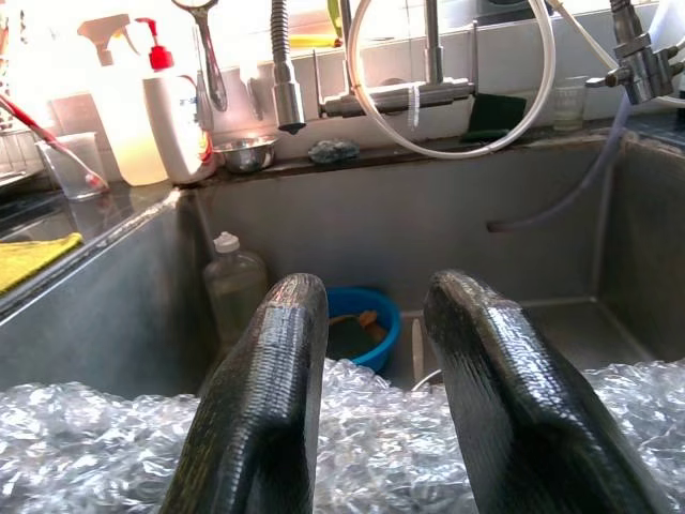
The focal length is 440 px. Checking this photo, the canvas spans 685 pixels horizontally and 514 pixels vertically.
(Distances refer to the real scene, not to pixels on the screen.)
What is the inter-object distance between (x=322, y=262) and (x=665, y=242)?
386 millimetres

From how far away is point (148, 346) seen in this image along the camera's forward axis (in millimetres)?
424

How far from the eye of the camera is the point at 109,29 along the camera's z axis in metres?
0.516

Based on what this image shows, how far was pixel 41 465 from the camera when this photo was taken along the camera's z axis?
0.417 feet

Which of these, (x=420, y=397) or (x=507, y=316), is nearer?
(x=507, y=316)

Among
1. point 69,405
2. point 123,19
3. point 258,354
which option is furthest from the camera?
point 123,19

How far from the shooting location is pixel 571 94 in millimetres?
510

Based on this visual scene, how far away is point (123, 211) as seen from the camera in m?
0.464

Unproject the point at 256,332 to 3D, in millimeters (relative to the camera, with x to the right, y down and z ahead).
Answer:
(-15, 13, 70)

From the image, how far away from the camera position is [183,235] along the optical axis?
514 mm

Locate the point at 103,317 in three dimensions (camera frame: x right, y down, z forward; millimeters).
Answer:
(-210, 54, 367)

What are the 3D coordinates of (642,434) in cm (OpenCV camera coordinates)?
(7.9, 4.8, 11.2)

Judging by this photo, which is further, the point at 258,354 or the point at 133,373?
the point at 133,373

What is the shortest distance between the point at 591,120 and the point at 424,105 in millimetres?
209

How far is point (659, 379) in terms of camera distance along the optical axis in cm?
13.0

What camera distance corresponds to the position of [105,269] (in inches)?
14.79

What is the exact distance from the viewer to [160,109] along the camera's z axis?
50.0 cm

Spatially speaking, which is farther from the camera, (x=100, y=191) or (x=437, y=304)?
(x=100, y=191)

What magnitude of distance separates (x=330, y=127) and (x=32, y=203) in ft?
1.326

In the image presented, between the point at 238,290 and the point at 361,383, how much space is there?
40.7 centimetres

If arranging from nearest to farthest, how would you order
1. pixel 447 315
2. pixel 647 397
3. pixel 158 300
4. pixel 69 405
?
pixel 447 315 → pixel 647 397 → pixel 69 405 → pixel 158 300

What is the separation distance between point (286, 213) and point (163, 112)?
0.616 feet

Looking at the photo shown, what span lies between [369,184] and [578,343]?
313 millimetres
